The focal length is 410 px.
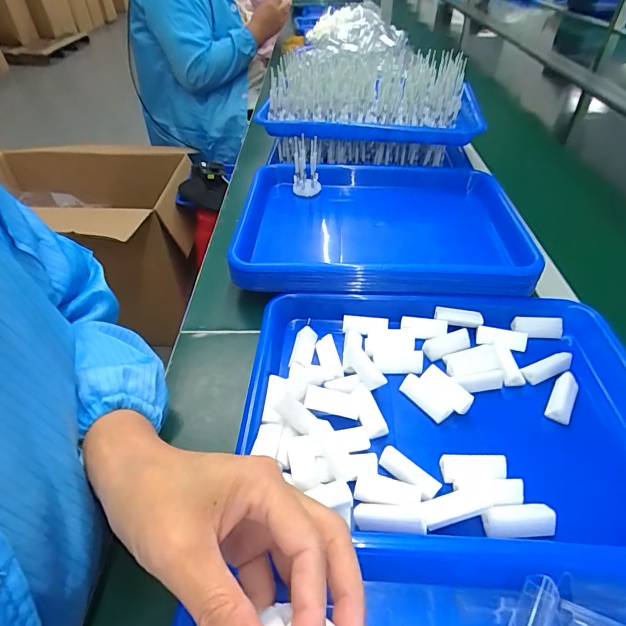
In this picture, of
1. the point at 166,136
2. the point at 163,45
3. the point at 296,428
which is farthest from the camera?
the point at 166,136

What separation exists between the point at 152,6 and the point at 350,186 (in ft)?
3.424

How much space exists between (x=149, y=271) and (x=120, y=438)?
979 millimetres

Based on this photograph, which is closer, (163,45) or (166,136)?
(163,45)

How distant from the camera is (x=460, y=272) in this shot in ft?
1.351

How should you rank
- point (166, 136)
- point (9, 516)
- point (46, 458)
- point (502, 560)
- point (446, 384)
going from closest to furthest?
point (9, 516) → point (46, 458) → point (502, 560) → point (446, 384) → point (166, 136)

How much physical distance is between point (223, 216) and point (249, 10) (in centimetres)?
104.6

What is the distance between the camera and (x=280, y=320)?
43.5cm

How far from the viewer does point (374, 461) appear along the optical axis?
1.020 ft

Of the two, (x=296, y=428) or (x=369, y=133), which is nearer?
(x=296, y=428)

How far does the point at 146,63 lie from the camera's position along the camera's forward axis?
1314 millimetres

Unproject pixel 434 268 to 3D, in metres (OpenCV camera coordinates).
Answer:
(0.121, -0.044, 0.414)

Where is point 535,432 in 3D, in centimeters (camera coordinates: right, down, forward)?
(18.5, 9.9, 34.4)

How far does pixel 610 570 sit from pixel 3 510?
12.90 inches

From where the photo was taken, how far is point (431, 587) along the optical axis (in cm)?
25.9

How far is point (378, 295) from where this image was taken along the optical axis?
0.432 m

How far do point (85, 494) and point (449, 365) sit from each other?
0.980 feet

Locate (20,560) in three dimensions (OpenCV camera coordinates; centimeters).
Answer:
(-12.8, 10.8, 18.1)

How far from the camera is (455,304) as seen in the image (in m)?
0.429

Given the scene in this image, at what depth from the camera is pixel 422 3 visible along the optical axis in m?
2.292

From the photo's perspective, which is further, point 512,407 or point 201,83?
point 201,83

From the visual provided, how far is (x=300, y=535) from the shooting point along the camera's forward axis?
0.185m

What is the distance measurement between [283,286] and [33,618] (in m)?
0.313
